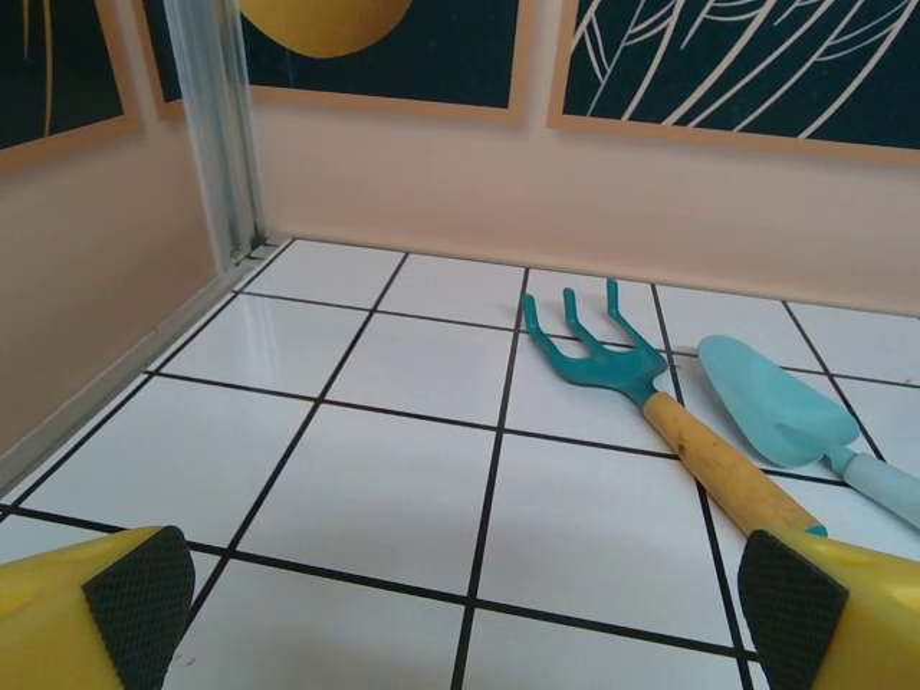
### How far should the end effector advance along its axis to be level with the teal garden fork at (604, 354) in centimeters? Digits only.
24.5

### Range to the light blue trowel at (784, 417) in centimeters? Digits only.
30.2

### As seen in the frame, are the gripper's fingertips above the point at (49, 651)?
yep

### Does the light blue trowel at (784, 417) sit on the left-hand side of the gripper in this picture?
nope

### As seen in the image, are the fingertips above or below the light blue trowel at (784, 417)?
below

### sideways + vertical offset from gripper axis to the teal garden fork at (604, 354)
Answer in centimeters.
8.8 right, 8.7 down

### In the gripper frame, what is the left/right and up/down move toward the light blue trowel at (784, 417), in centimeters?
17.2 right, 9.5 down

